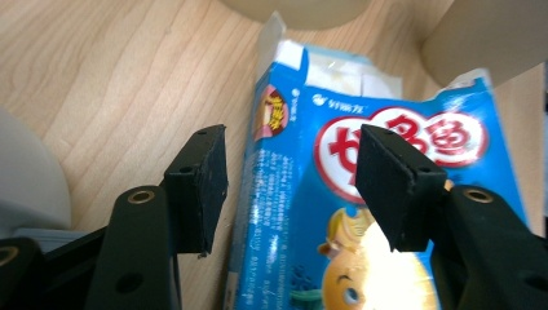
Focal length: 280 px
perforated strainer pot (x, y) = Not in frame
snack bag (x, y) = column 336, row 213
